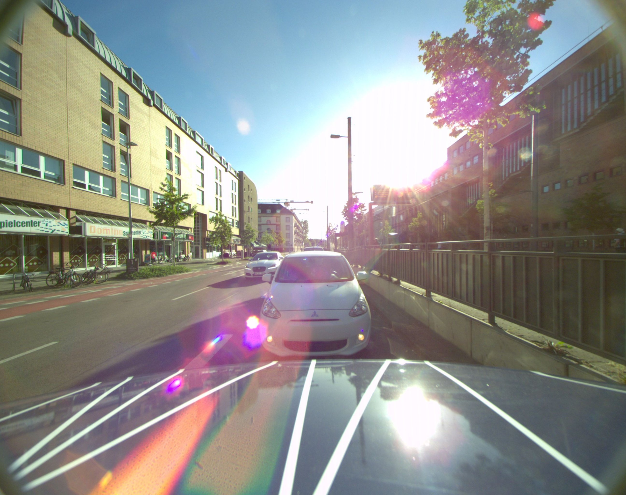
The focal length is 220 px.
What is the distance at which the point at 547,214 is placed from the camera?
25478mm

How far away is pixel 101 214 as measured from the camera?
60.9 ft

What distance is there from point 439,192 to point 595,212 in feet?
99.6

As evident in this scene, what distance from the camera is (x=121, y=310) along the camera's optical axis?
6.68m

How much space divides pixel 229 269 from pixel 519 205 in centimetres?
3678

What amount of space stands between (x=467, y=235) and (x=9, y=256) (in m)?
54.0

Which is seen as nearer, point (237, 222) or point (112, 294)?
point (112, 294)

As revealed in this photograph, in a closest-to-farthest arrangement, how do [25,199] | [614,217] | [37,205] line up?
1. [25,199]
2. [37,205]
3. [614,217]

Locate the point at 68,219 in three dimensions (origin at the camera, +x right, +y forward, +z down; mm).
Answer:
(-17652, 15780, -2212)

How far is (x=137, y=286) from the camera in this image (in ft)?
37.7

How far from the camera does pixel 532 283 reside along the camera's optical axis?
79.9 inches

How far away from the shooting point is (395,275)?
18.3 ft

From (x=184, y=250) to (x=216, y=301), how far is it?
27577 mm

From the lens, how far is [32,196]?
535 inches

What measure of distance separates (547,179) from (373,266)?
3193 centimetres

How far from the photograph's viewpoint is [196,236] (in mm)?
34468

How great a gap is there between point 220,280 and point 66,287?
7.46 meters

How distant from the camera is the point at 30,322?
5798 mm

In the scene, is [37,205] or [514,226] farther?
[514,226]

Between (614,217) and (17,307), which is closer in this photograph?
(17,307)

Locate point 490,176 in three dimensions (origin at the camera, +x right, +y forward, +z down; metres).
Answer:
(3.25, 4.04, -1.34)

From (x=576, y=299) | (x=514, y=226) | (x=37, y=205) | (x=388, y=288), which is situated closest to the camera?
(x=576, y=299)

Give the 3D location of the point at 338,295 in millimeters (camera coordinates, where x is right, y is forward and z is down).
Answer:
(376, 3450, 708)
